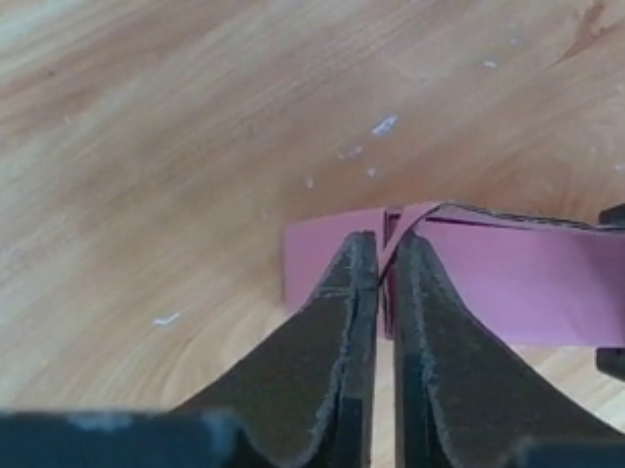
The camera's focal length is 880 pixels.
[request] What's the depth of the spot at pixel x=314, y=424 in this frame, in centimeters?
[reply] Approximately 7.6 cm.
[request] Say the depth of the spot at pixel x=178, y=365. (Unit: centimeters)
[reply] 23.9 cm or so.
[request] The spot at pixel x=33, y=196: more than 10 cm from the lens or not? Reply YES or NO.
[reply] YES
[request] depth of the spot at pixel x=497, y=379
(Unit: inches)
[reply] The camera is 3.5 in from the spot at pixel x=497, y=379.
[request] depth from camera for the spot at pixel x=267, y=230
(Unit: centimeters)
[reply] It's roughly 24.2 cm from the lens.
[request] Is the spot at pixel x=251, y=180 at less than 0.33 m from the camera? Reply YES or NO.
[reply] YES
